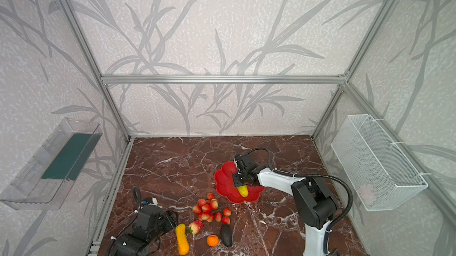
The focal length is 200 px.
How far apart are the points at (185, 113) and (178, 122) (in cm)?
8.3
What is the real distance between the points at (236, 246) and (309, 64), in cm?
89.9
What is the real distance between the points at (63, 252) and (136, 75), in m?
0.814
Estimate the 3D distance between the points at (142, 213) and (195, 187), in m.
0.440
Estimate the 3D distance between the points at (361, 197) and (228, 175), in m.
0.564
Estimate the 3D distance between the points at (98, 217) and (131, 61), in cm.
76.2
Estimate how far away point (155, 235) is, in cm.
63.4
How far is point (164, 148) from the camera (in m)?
1.184
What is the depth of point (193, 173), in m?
1.065
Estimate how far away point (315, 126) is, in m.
1.227
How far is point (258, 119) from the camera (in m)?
1.193
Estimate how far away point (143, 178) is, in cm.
104.4
